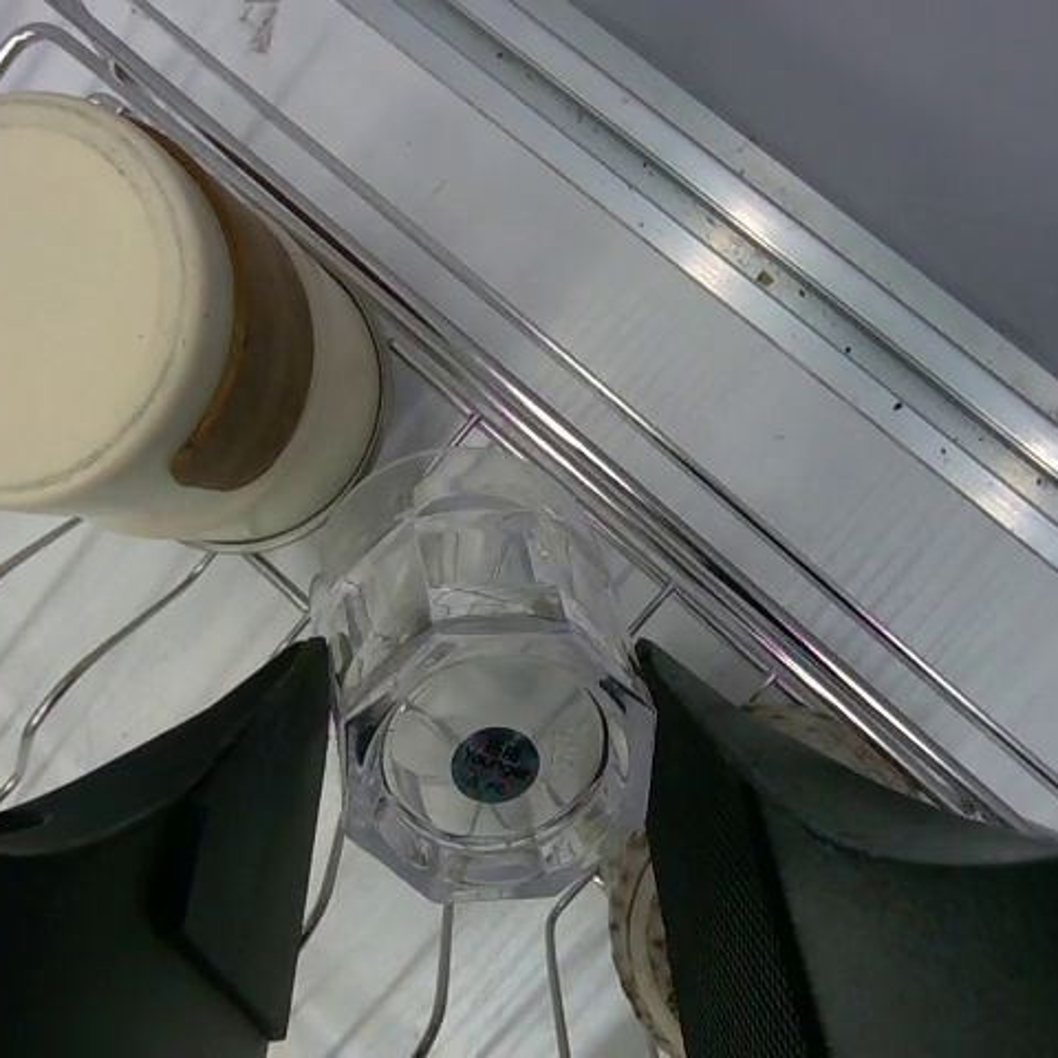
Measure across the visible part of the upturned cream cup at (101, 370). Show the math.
True size ≈ 6.0 cm
Endpoints: (74, 515), (149, 128)
Size in the image = sqrt((149 - 74)^2 + (515 - 128)^2) = 394 px
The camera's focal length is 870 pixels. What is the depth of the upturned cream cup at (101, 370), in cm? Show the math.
Distance from the camera = focal length * true size / size in the image = 870 * 6.0 / 394 = 13.2 cm
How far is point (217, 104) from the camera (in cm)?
23.9
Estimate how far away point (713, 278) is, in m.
0.236
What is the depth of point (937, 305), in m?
0.231
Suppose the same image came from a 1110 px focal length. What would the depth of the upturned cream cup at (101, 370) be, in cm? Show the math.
Distance from the camera = focal length * true size / size in the image = 1110 * 6.0 / 394 = 16.9 cm
